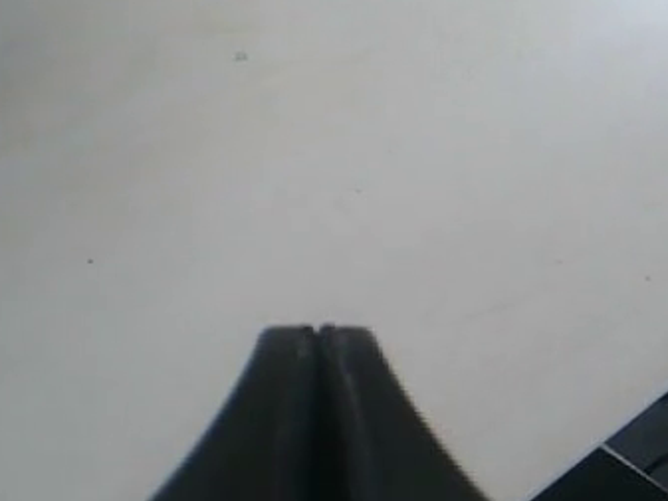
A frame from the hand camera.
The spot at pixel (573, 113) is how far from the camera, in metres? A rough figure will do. 0.38 m
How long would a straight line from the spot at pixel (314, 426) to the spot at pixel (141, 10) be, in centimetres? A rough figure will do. 25 cm
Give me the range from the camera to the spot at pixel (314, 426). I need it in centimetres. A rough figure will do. 10 cm
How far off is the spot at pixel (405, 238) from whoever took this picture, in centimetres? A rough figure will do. 35 cm
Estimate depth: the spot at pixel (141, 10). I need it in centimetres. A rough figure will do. 32 cm
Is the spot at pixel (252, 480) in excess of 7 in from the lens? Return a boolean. false
